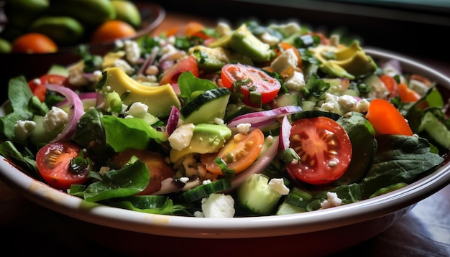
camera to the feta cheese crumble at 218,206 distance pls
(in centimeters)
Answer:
approximately 33.0 centimeters
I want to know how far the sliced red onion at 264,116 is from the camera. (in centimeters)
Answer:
approximately 36.8 centimeters
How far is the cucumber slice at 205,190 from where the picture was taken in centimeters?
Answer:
approximately 33.9 centimeters
